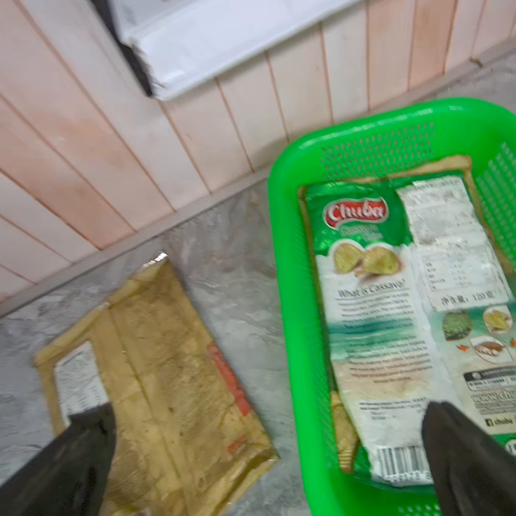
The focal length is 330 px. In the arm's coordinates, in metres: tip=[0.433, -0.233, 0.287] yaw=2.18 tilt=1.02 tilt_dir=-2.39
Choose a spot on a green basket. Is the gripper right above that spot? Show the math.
Green basket: pixel (391, 118)
Going straight down, the gripper lands at: (327, 427)
Error right in the picture ≈ 0.098 m
Error up in the picture ≈ 0.277 m
Picture right, in the arm's axes = (cos(yaw), sin(yaw)) = (cos(2.18), sin(2.18)) = (-0.572, 0.820)
Picture up, in the arm's axes = (-sin(yaw), cos(yaw)) = (-0.820, -0.572)
Move = error right × picture right + error up × picture up = 0.098 × (-0.572, 0.820) + 0.277 × (-0.820, -0.572) = (-0.283, -0.078) m
Goal = tip + move = (0.433, -0.233) + (-0.283, -0.078) = (0.150, -0.311) m
Distance to move = √((-0.283)² + (-0.078)²) = 0.294 m
Lined up (within 0.02 m)? 0.294 ≥ 0.02, so no
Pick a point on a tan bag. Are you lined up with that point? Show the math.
Tan bag: pixel (463, 164)
Going straight down, the gripper lands at: (327, 427)
Error right in the picture ≈ 0.174 m
Error up in the picture ≈ 0.244 m
Picture right, in the arm's axes = (cos(yaw), sin(yaw)) = (cos(2.18), sin(2.18)) = (-0.572, 0.820)
Picture up, in the arm's axes = (-sin(yaw), cos(yaw)) = (-0.820, -0.572)
Move = error right × picture right + error up × picture up = 0.174 × (-0.572, 0.820) + 0.244 × (-0.820, -0.572) = (-0.300, 0.003) m
Goal = tip + move = (0.433, -0.233) + (-0.300, 0.003) = (0.133, -0.230) m
Distance to move = √((-0.300)² + 0.003²) = 0.300 m
Lined up (within 0.02 m)? 0.300 ≥ 0.02, so no
